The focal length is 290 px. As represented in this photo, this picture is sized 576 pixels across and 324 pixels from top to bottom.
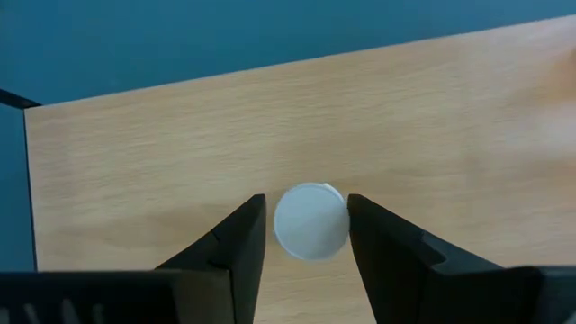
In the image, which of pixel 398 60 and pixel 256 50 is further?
pixel 256 50

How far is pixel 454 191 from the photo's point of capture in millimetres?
164

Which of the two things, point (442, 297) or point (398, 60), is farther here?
point (398, 60)

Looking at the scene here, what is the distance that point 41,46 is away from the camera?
0.214 metres

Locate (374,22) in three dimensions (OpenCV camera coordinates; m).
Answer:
(0.067, -0.105, 0.223)

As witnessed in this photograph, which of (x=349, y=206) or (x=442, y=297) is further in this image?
(x=349, y=206)

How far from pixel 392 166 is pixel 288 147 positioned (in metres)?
0.060

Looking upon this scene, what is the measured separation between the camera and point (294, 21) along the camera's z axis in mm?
221

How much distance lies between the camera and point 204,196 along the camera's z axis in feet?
0.525

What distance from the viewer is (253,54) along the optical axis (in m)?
0.217

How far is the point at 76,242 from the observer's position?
155 mm

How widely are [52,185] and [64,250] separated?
1.41 inches

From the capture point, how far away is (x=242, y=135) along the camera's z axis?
16.5 cm

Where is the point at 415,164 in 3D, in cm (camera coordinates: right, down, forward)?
(7.3, 0.3, 16.5)

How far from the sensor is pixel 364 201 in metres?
0.098

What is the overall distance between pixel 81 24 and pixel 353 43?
206mm

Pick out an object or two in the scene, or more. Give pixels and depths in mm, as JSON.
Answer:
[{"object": "shelf", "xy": [180, 154], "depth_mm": 163}, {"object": "white-capped bottle", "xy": [310, 221], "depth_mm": 94}]

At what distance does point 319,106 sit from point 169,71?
120mm
